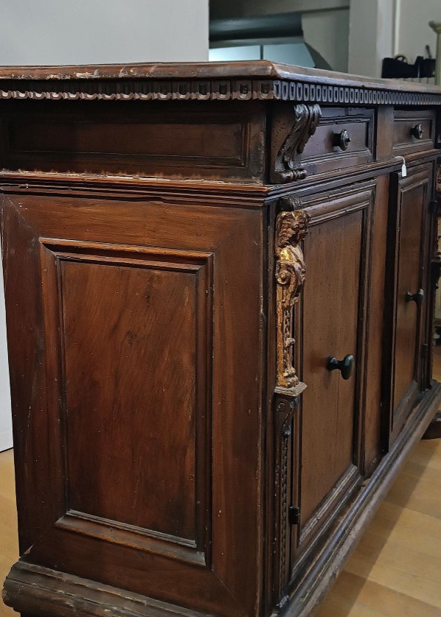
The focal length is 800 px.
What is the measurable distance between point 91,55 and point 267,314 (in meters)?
1.64

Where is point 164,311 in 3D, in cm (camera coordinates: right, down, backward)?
(-9, 1, -133)

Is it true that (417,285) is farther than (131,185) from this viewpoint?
Yes

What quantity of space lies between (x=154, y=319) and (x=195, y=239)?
0.16 meters

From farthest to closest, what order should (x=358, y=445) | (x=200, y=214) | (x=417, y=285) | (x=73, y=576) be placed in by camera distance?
(x=417, y=285)
(x=358, y=445)
(x=73, y=576)
(x=200, y=214)

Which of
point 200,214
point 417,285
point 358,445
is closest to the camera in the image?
point 200,214

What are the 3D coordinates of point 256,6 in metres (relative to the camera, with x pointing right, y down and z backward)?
(0.21, -1.77, -4.78)

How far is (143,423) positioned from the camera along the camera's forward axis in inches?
54.8

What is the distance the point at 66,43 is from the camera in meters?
2.52

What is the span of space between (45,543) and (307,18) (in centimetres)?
377

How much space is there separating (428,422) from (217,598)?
4.13 feet

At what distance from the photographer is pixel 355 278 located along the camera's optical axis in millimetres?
1688

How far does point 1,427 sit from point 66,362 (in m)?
1.17

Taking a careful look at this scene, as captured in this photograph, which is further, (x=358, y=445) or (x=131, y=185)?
(x=358, y=445)

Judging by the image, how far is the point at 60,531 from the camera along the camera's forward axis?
4.95 ft

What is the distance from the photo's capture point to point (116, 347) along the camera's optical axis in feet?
4.56

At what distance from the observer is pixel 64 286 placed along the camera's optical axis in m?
1.42

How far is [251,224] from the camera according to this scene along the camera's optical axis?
1.20 m

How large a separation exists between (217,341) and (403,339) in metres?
1.04

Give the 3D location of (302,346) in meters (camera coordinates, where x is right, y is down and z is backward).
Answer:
(0.14, 0.07, -1.40)

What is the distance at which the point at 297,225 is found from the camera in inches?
47.8

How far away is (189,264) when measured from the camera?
1.29m
